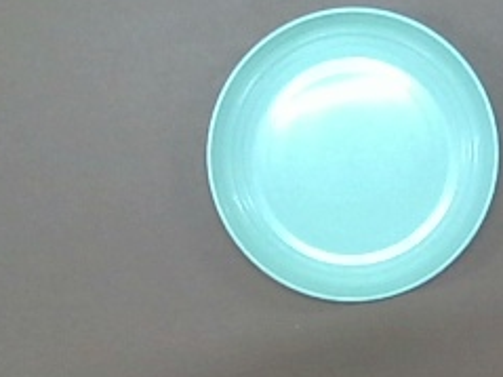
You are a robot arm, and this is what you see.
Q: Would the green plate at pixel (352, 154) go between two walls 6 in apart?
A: no
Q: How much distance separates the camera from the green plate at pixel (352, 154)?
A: Depth: 22.4 in.
